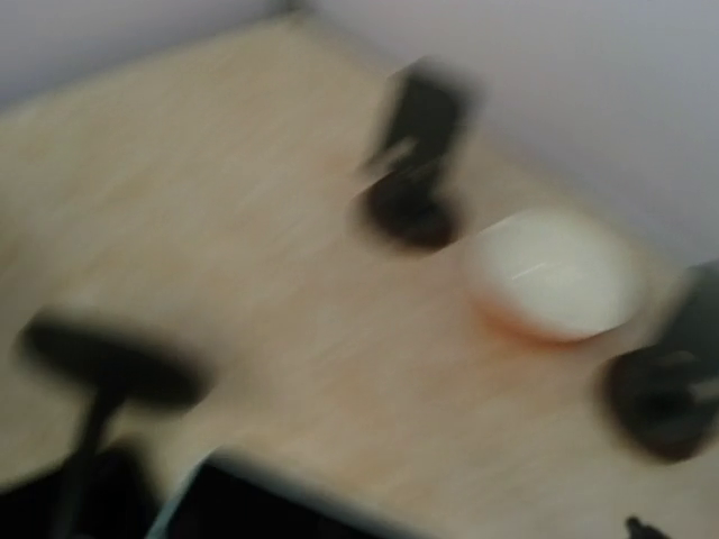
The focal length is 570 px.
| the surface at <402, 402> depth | 38.8 cm |
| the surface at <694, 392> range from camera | 33.6 cm |
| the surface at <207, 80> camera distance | 64.6 cm |
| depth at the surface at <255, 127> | 58.9 cm |
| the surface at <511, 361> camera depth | 41.9 cm |
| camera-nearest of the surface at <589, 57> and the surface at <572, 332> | The surface at <572, 332> |
